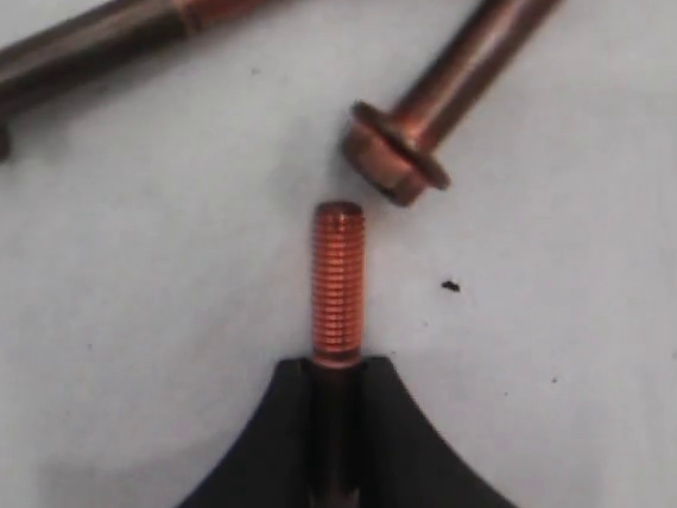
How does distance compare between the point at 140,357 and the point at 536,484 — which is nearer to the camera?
the point at 140,357

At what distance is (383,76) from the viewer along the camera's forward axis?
0.10 meters

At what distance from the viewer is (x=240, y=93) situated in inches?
3.71

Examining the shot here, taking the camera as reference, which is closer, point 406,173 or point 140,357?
point 406,173

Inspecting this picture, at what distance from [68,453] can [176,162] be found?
0.213ft

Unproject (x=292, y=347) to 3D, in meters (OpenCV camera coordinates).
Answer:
(-0.009, 0.018, 0.115)

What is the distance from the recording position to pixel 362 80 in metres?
0.10

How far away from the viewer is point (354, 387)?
0.11 metres

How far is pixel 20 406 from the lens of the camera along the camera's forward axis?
11.3 centimetres

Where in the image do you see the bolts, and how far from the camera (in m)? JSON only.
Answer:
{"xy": [400, 160], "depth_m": 0.087}

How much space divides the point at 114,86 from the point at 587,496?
0.13 metres

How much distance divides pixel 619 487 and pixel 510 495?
0.086 feet

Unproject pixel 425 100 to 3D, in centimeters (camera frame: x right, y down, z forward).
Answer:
(1.3, -2.3, 8.5)

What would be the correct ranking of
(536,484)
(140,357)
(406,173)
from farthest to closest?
(536,484)
(140,357)
(406,173)

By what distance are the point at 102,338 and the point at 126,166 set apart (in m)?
0.03

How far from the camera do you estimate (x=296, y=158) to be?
0.10 metres

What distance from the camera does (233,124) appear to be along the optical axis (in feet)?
0.32

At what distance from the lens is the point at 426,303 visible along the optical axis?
11.4 centimetres
